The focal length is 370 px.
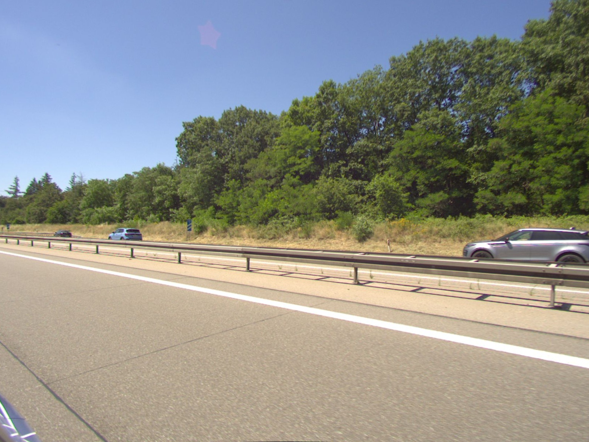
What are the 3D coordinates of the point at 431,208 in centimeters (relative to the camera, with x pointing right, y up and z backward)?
(1451, 133, -3912)

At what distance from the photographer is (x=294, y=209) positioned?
40583 mm

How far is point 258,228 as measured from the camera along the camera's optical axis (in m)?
42.6

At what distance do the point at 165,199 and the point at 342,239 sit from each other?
173 feet

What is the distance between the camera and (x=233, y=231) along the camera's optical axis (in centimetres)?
4479

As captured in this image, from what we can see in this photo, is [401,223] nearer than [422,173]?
Yes

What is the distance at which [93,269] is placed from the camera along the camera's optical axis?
40.5 feet

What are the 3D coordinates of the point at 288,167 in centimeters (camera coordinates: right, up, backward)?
(-90, 725, -5076)

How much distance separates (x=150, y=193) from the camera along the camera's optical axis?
77.2 metres

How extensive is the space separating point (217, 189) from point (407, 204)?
34271 mm

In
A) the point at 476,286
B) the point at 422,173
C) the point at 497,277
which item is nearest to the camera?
the point at 497,277

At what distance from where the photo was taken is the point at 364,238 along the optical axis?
105ft

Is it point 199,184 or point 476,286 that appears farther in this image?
point 199,184

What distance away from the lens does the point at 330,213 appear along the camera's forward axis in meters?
39.4

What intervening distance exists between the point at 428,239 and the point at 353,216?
26.7 feet

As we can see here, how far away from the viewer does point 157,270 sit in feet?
38.6

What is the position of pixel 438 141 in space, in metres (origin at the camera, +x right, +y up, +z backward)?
(15.19, 8.20, -38.99)

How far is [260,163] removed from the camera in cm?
5188

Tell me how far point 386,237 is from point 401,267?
2363 cm

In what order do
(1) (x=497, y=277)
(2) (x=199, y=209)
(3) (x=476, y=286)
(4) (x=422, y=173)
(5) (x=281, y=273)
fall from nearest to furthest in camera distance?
(1) (x=497, y=277) < (3) (x=476, y=286) < (5) (x=281, y=273) < (4) (x=422, y=173) < (2) (x=199, y=209)

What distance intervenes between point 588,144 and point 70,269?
34.7m

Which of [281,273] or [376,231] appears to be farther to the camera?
[376,231]

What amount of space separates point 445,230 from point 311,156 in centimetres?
2470
